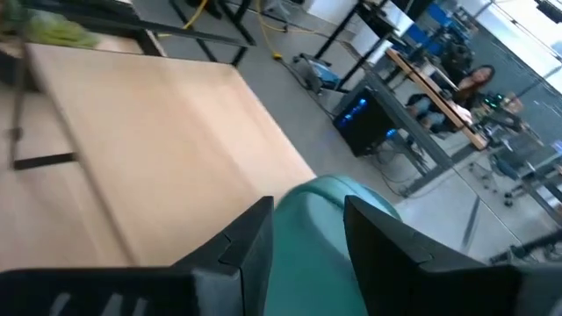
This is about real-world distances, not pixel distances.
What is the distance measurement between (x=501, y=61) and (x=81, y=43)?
433.0 centimetres

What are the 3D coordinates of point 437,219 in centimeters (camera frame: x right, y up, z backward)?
(157.8, -63.5, -297.0)

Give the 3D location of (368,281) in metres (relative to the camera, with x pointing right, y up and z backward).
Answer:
(0.024, -0.036, -0.082)

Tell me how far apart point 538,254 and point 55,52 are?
153.56 inches

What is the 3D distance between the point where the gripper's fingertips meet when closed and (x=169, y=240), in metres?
0.107

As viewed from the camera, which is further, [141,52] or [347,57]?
[347,57]

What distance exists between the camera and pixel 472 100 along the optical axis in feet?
9.177

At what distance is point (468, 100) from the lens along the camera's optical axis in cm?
280.9

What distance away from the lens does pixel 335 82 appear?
3.261 meters

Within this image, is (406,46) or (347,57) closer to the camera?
(406,46)

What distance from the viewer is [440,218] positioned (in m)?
3.015

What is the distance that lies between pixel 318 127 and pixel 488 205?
3149 mm

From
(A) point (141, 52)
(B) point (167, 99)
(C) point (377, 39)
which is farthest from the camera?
(C) point (377, 39)

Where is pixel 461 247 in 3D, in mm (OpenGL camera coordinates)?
(1776, -914, -2880)

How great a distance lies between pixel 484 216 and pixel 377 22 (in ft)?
9.916

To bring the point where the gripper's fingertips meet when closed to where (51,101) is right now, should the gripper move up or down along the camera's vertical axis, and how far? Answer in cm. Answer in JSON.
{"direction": "up", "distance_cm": 5.6}

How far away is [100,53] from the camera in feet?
0.757

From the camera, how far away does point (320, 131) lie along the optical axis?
2681mm

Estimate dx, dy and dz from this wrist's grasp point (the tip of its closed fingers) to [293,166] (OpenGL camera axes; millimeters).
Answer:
(-4, 10, -186)

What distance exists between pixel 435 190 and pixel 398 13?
2.046 m

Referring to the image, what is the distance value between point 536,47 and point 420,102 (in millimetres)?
1672

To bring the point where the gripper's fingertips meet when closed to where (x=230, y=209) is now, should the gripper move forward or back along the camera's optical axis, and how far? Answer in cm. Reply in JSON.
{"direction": "forward", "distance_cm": 10.2}

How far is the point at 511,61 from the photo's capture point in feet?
11.074

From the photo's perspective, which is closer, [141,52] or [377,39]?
[141,52]

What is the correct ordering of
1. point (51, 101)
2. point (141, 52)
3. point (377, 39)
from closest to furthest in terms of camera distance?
1. point (51, 101)
2. point (141, 52)
3. point (377, 39)

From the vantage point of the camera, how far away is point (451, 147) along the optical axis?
275.1cm

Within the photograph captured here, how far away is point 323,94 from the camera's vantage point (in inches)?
127.26
